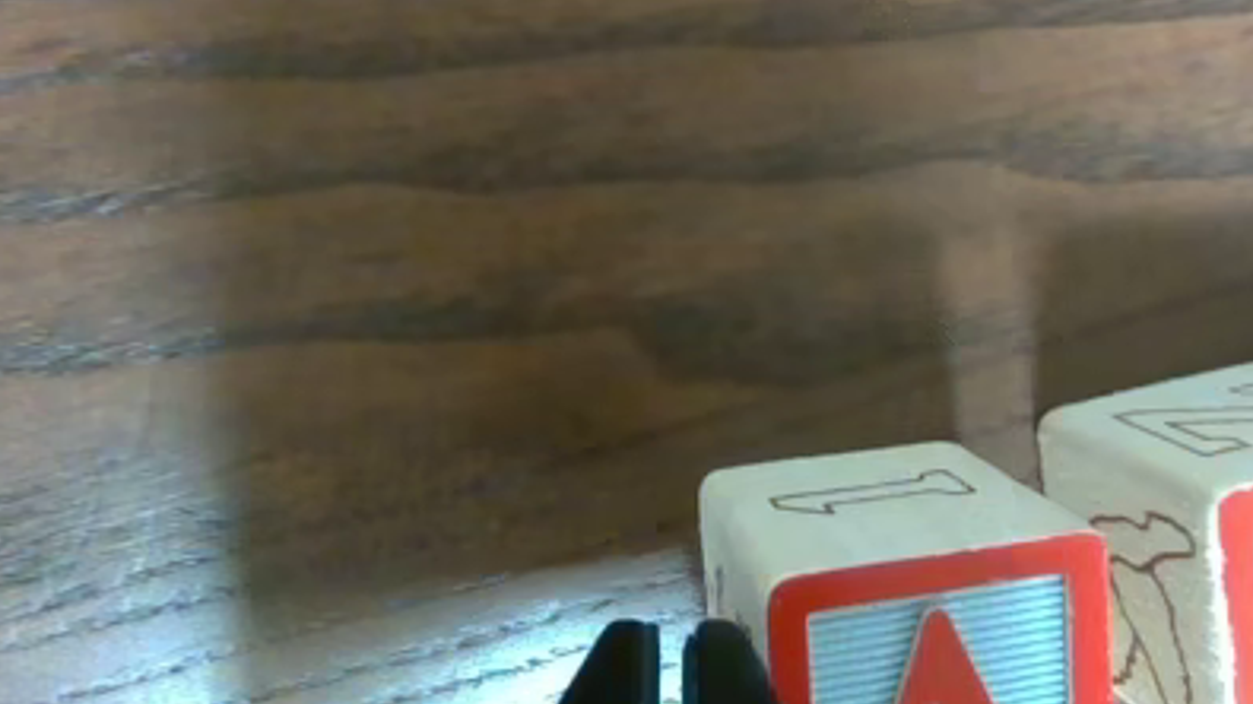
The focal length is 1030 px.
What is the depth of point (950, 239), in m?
0.11
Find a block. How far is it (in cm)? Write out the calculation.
Pixel: (905, 578)
Endpoints: (773, 676), (1108, 643)
Size in the image = sqrt((1108 - 773)**2 + (676 - 643)**2) = 337 px
True size ~ 2.8 cm
Depth = focal length * true size / size in the image = 1030 * 2.8 / 337 = 8.6 cm
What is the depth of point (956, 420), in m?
0.11
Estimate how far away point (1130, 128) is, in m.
0.11
